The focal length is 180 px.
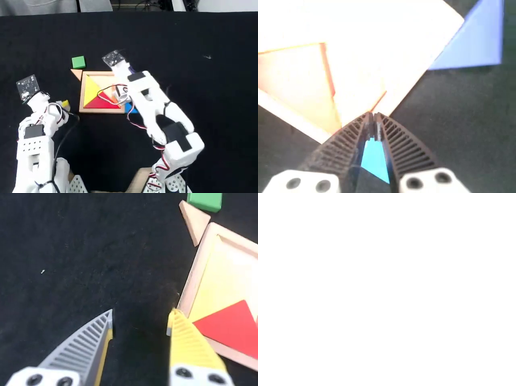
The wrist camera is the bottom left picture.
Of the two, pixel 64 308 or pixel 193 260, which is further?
pixel 193 260

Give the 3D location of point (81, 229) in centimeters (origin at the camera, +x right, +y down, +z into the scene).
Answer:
(-4.0, -5.5, 17.3)

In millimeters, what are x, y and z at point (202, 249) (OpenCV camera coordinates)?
(78, -37, 184)

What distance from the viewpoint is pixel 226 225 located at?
196 millimetres

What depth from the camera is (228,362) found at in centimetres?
17.4

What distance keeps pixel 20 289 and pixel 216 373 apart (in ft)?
0.50

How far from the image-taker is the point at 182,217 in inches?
7.49

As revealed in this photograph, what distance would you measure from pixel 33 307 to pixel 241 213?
0.23 meters

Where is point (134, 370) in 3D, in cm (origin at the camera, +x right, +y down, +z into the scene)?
(0.9, 7.2, 16.0)

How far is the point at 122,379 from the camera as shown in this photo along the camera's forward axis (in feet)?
0.52

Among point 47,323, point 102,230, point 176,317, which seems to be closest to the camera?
point 176,317

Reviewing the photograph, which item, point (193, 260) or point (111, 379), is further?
point (193, 260)

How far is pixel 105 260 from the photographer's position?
0.562 ft

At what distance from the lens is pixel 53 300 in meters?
0.16

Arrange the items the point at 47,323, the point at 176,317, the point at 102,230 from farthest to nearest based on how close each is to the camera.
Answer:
the point at 102,230 → the point at 47,323 → the point at 176,317

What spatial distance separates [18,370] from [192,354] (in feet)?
0.45

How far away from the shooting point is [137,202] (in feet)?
0.61

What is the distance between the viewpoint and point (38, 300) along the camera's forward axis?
157 millimetres

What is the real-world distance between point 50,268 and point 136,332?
0.314 ft

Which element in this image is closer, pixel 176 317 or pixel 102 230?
pixel 176 317

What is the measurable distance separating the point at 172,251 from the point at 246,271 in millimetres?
81

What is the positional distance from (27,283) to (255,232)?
239 mm

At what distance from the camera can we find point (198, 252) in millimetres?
185
